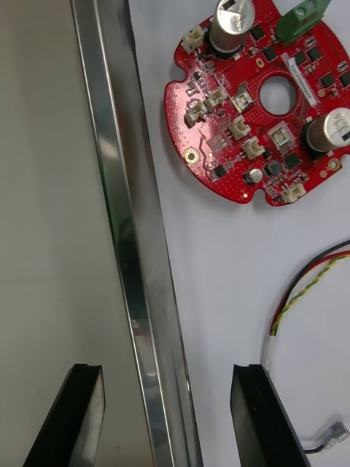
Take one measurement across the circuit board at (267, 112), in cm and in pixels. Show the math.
True span ≈ 7.1 cm
Endpoints: (234, 54), (311, 190)
Span in the image = √((311 − 234)² + (190 − 54)²) = 156 px
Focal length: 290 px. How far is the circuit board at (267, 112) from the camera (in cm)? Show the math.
Depth = focal length × true span ÷ span in the image = 290 × 7.1 ÷ 156 = 13.2 cm
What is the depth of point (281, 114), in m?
0.137
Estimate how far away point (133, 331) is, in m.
0.136
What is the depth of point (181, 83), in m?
0.129
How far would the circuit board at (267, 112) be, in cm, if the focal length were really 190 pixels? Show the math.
Depth = focal length × true span ÷ span in the image = 190 × 7.1 ÷ 156 = 8.6 cm
